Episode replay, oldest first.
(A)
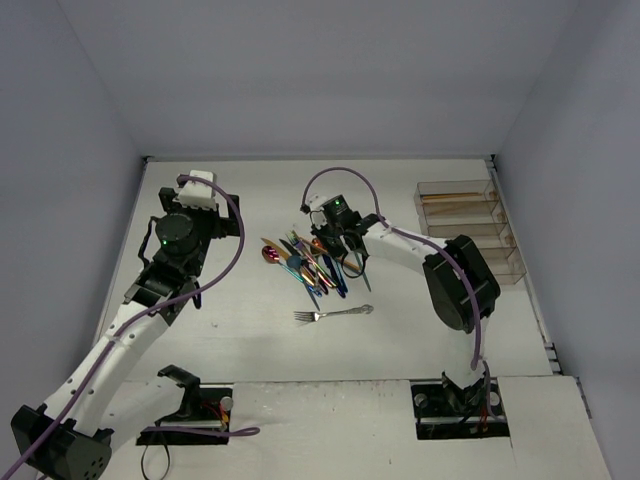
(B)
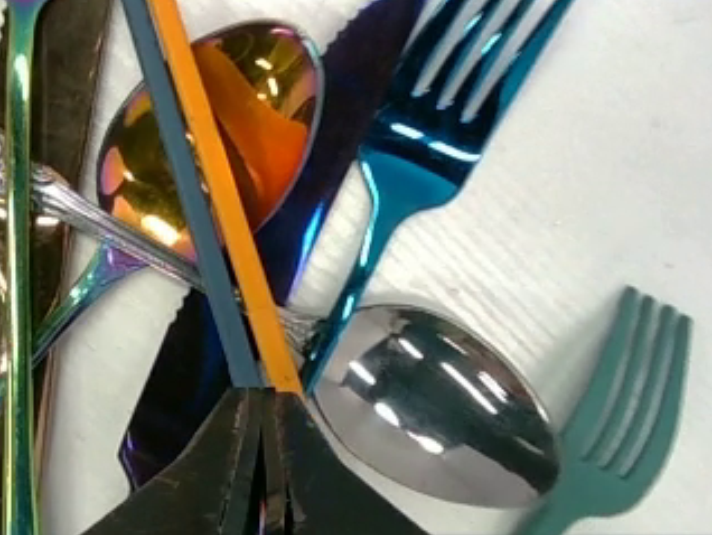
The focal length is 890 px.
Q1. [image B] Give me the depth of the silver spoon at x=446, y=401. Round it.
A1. 17 centimetres

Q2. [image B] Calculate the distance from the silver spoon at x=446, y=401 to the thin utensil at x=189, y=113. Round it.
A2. 7 centimetres

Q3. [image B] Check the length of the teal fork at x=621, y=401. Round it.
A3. 5 centimetres

